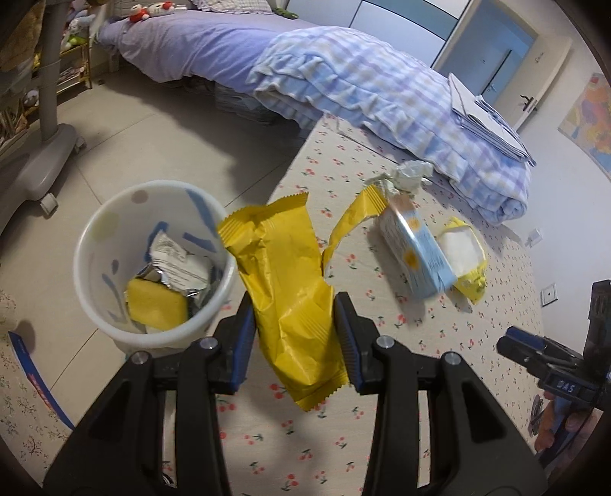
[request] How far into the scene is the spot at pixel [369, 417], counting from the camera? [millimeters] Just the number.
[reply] 167
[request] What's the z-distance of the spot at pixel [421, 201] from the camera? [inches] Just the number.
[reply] 14.6
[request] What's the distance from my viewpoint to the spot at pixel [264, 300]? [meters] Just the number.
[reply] 0.106
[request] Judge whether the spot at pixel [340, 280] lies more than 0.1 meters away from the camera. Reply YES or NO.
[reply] YES
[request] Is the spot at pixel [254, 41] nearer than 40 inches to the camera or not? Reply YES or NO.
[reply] YES
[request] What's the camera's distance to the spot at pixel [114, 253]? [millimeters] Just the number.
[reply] 240
